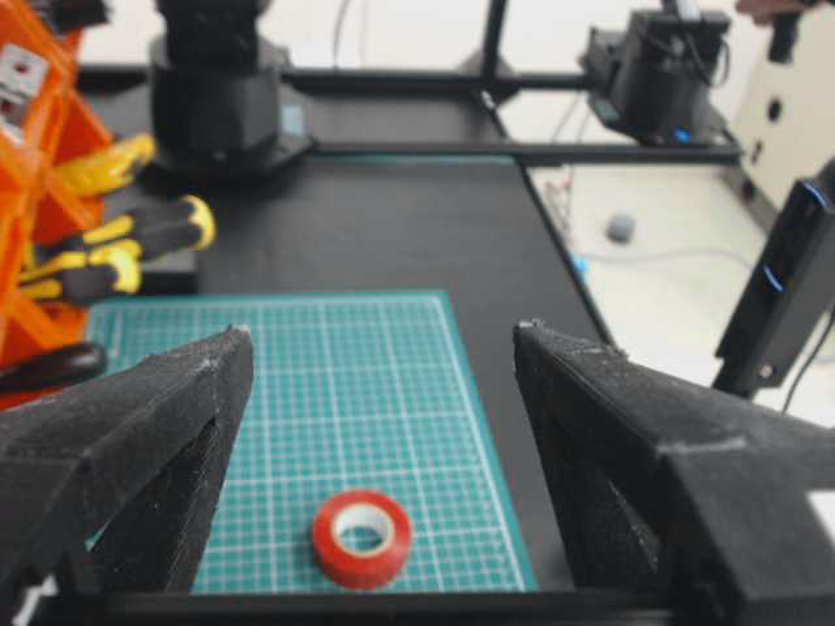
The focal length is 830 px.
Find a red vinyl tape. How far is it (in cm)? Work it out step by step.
Pixel: (352, 509)
Edges: (312, 539), (410, 539)
Size in pixels = 410 − 312 = 98 px
Real size ≈ 5.9 cm
Depth = focal length × real size / size in pixels = 830 × 5.9 / 98 = 50.0 cm
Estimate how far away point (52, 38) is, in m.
0.418
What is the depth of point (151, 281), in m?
0.666
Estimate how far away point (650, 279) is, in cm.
199.4
